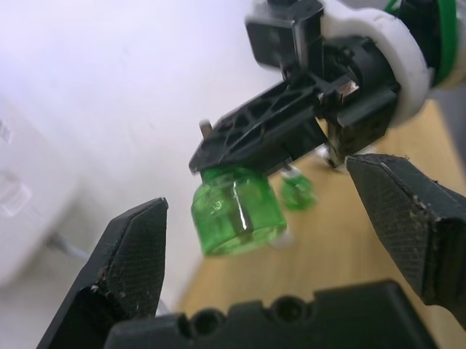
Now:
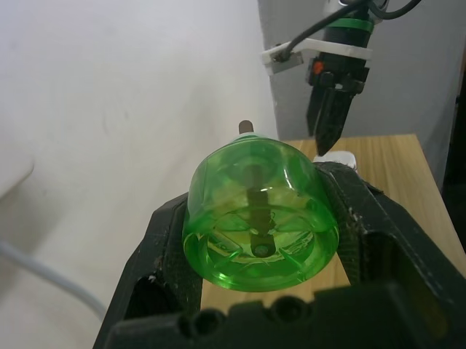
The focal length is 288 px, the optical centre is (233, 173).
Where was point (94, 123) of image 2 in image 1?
[121, 132]
